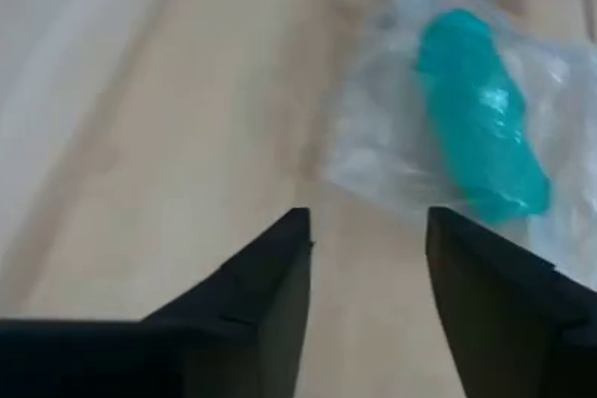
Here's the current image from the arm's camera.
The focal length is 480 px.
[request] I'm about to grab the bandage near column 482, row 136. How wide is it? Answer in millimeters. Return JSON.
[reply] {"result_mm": 44}
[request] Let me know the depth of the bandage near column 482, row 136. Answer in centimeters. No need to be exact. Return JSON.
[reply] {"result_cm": 22}
